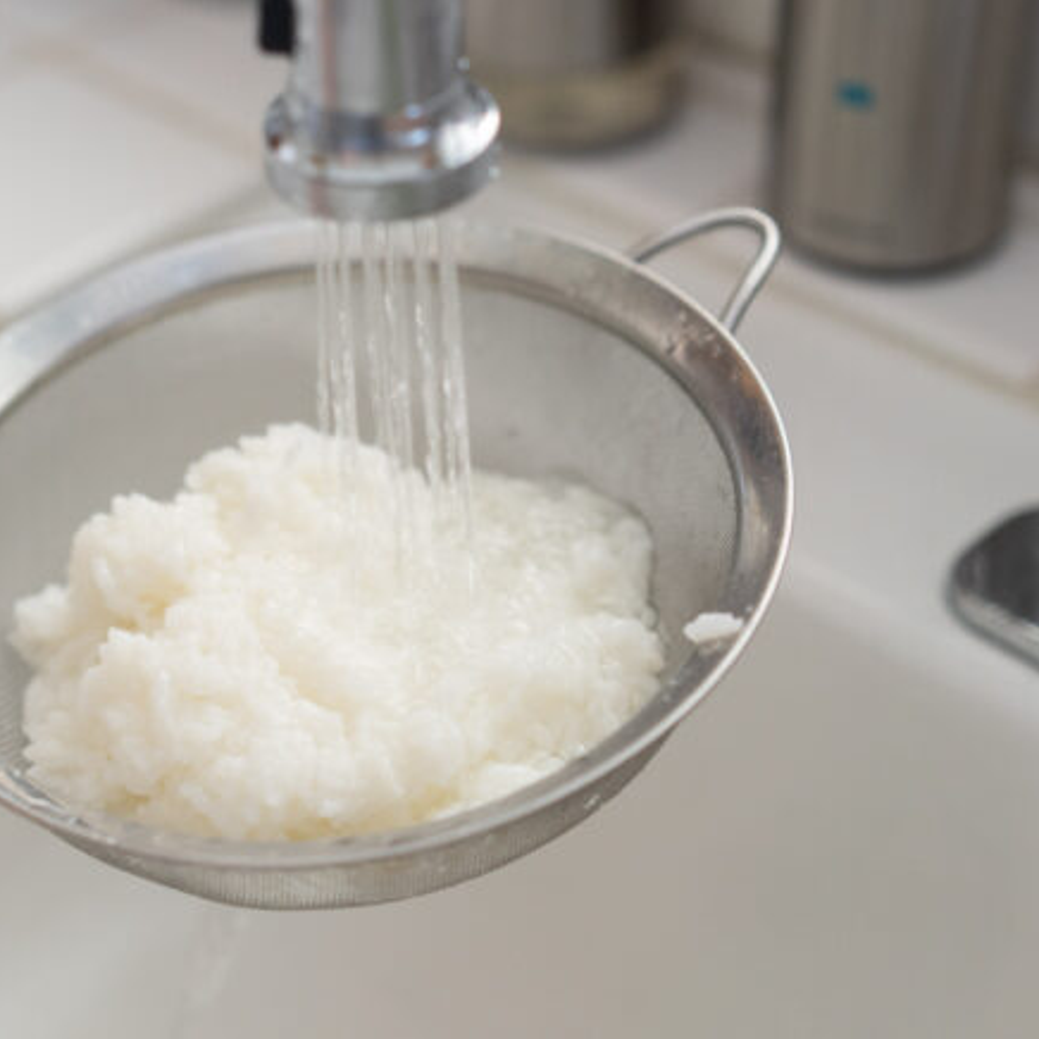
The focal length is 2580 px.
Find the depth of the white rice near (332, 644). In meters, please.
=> Approximately 0.460 m.
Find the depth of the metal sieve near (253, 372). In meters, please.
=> Approximately 0.539 m.
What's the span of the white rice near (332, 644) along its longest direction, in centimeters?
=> I'd say 11.2 cm.
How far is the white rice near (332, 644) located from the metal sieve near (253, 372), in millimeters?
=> Around 97 mm, point to point.
